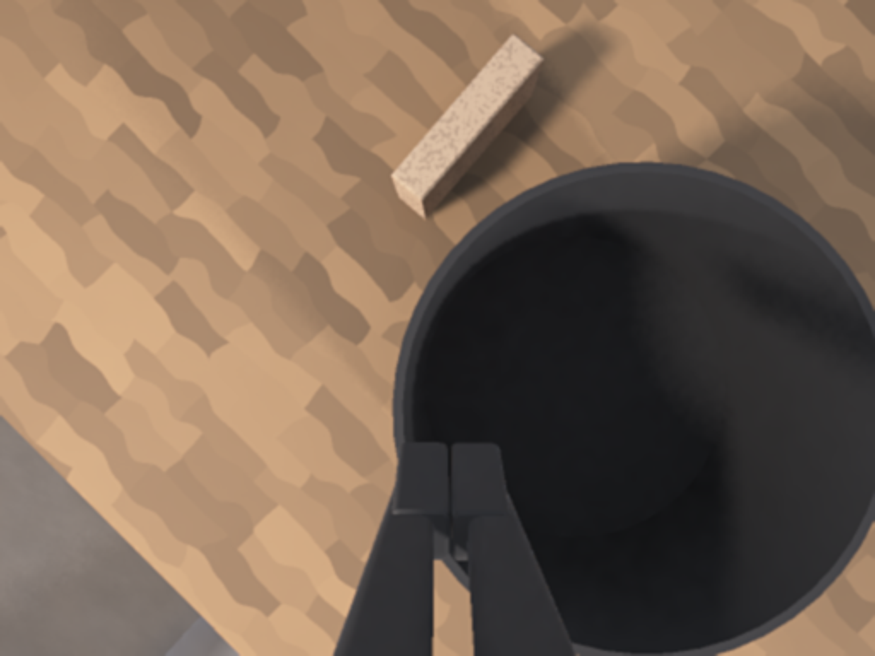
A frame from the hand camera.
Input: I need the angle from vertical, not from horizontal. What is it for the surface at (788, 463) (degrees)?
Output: Approximately 1°
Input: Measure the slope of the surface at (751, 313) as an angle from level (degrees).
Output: Approximately 89°
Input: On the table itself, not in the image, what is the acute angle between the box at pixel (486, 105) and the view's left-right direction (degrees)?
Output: Approximately 49°
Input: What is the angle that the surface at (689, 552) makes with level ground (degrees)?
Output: Approximately 89°
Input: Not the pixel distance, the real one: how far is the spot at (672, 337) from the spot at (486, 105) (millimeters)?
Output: Approximately 111 mm
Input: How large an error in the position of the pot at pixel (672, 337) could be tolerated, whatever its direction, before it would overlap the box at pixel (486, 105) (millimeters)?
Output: Approximately 25 mm
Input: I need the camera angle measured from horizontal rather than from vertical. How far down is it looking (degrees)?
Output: Approximately 88°
